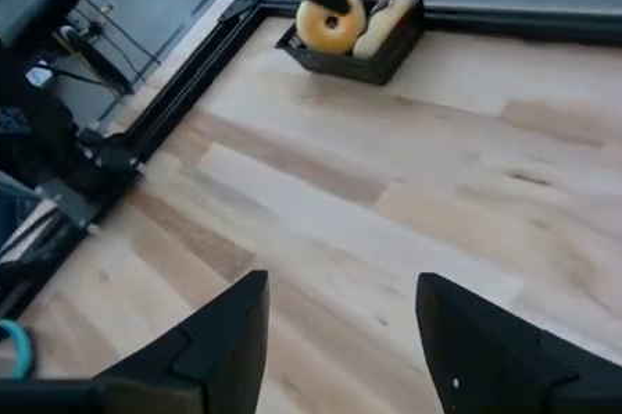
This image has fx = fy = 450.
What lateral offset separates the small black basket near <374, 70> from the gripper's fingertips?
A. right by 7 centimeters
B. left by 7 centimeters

A

